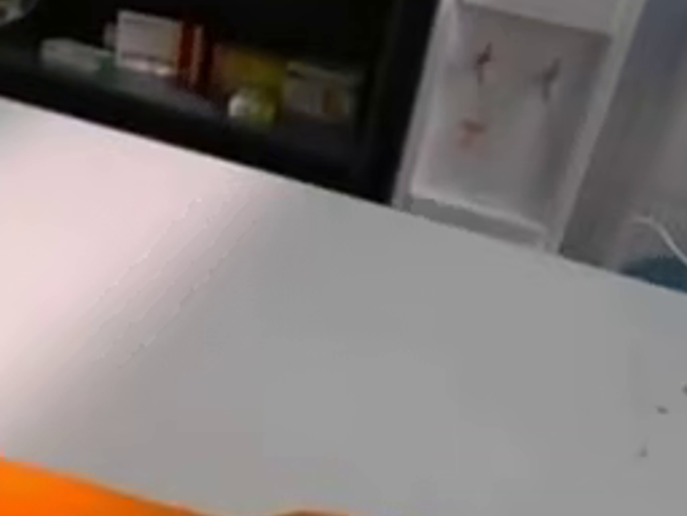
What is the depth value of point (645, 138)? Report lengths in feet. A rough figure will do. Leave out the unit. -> 6
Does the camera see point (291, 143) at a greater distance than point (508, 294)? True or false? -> true
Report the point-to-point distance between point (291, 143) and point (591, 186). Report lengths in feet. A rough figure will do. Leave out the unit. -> 2
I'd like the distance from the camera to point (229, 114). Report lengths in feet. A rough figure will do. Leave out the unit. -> 6
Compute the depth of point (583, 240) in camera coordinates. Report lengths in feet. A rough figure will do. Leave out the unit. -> 6
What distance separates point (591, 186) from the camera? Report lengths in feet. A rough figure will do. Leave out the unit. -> 6
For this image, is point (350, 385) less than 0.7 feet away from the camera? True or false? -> false
